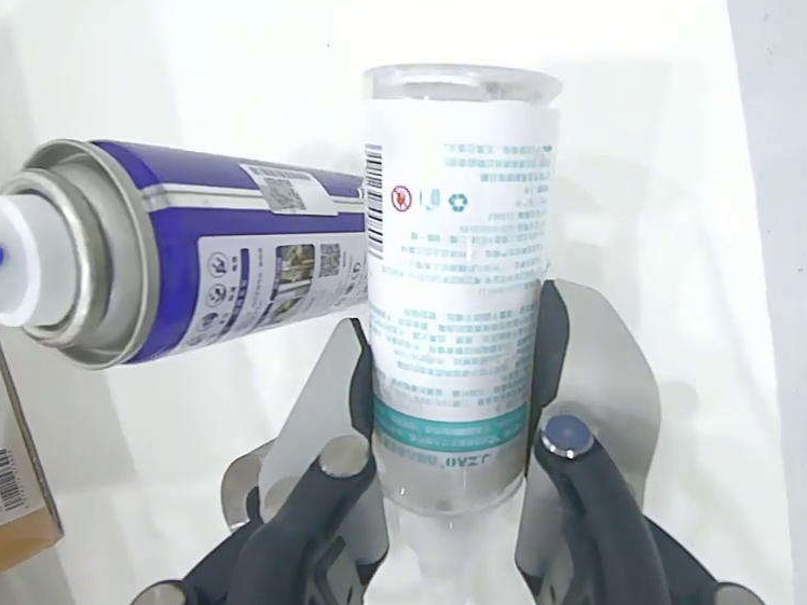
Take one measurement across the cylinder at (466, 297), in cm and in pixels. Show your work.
Physical size ≈ 3.2 cm
Edges: (370, 297), (537, 297)
Size in the image = 537 − 370 = 167 px
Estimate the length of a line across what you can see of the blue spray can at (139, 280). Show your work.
Physical size ≈ 4.2 cm
Edges: (139, 145), (139, 361)
Size in the image = 361 − 145 = 216 px
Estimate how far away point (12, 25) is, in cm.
23.3
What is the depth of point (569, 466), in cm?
8.1
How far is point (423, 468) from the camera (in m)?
0.106
